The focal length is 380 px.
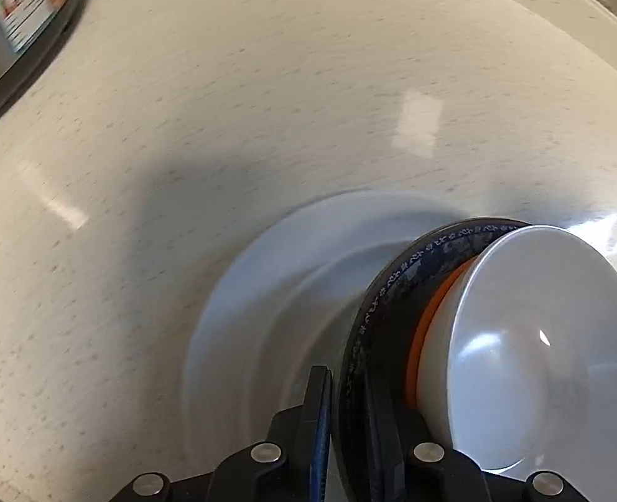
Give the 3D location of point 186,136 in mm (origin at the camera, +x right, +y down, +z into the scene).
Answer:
(-79, -74, 231)

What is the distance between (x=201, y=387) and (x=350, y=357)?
10.5 cm

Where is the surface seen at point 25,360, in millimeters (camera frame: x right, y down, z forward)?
(-174, 60, 180)

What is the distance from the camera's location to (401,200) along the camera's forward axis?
0.234 m

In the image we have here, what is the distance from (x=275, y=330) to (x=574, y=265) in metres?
0.149

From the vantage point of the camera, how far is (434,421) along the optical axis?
3.45 inches

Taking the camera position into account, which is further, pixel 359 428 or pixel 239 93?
pixel 239 93

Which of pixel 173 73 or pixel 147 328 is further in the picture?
pixel 173 73

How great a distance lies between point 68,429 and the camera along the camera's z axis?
0.173 m

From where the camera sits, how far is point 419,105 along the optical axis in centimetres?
26.0

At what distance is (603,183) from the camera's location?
0.883 ft

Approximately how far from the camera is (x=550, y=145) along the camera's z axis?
0.884 ft

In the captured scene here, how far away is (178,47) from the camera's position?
25.2 centimetres

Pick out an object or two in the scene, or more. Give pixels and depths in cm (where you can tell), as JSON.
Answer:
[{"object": "dark blue-patterned plate", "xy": [392, 286], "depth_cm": 11.9}, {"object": "white plate", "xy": [262, 317], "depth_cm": 20.3}, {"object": "white bowl", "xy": [535, 355], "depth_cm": 13.2}, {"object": "orange bowl", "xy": [426, 311]}]

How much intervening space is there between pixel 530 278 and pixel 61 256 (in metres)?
0.246

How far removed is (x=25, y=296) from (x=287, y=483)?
212 millimetres

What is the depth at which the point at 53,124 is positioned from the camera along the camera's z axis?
0.225m

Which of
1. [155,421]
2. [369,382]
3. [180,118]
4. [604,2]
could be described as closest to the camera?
[369,382]
